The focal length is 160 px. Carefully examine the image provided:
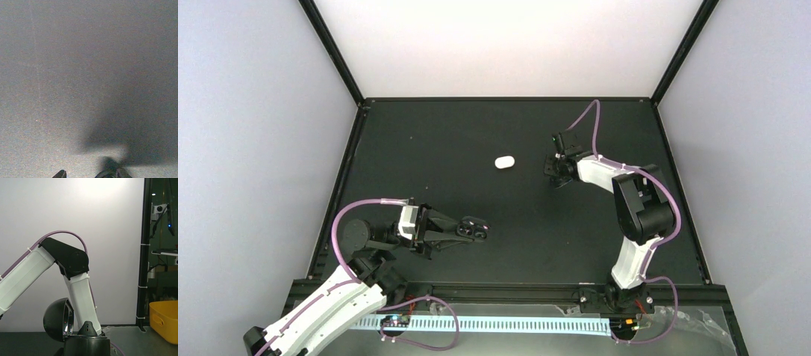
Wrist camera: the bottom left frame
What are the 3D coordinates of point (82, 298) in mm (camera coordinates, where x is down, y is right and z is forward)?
(85, -18, 435)

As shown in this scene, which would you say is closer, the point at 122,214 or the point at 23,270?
the point at 23,270

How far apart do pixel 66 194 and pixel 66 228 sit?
151mm

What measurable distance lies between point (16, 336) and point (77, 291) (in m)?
0.482

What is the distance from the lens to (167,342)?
2.273 ft

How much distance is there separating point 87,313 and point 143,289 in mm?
447

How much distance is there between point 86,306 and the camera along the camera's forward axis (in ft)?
1.454

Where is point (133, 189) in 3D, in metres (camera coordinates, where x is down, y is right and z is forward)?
(-0.359, 0.206, 0.753)

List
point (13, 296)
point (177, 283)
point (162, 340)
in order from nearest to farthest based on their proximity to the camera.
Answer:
point (13, 296)
point (162, 340)
point (177, 283)

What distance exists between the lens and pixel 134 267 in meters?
0.806

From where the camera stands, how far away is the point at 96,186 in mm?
738

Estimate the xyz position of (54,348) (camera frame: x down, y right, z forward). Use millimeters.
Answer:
(325, -136, 632)

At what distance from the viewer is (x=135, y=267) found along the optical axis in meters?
0.806

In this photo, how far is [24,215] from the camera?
28.69 inches

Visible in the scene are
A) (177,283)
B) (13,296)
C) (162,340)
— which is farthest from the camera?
(177,283)

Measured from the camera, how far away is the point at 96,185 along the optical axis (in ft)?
2.420

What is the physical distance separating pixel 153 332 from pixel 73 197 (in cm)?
73.4

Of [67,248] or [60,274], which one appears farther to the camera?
[60,274]

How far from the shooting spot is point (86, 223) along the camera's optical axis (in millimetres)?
758

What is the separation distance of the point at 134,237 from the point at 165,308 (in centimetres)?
40.5

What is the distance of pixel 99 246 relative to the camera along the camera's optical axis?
778 mm

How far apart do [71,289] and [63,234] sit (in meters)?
0.402

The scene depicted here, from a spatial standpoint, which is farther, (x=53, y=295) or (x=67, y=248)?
(x=53, y=295)
